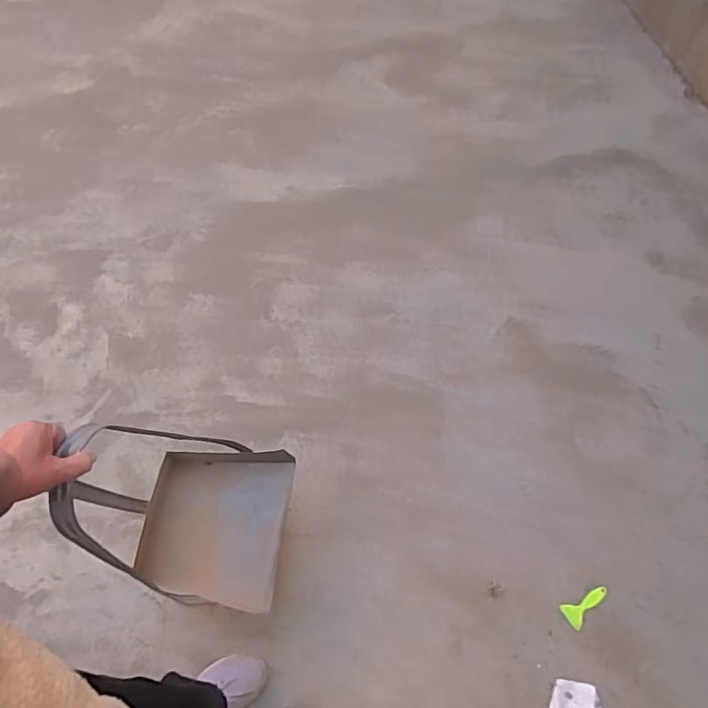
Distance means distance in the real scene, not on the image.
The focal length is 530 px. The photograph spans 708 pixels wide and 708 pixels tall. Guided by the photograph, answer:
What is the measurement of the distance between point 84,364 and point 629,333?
4.800ft

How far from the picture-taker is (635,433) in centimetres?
130.4

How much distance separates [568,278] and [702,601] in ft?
2.732

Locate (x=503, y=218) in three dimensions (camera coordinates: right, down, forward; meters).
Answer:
(0.446, -0.407, 1.595)

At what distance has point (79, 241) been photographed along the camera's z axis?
164.4 centimetres

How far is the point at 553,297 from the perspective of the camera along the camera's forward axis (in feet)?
4.837

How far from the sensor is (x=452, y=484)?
1.247m

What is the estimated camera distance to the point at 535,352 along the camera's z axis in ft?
4.640

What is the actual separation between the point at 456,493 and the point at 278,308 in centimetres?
68.8

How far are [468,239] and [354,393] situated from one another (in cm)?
58.8

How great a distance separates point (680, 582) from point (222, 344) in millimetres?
1228

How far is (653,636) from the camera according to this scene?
111.2 cm

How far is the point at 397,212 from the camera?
5.254 ft

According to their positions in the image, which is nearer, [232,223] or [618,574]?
[618,574]

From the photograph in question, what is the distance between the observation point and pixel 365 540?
47.47 inches

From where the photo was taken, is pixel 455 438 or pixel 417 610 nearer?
pixel 417 610

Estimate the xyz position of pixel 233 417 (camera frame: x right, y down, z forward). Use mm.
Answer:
(-306, 162, 1352)

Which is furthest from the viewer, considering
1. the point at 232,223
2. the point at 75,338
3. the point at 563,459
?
the point at 232,223

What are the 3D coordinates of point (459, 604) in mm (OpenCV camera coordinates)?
(227, 537, 1143)

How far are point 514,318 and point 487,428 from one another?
1.094ft

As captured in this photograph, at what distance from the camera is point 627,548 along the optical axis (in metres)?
1.192

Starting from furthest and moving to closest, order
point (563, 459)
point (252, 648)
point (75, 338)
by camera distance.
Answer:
point (75, 338), point (563, 459), point (252, 648)

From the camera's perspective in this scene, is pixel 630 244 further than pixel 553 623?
Yes
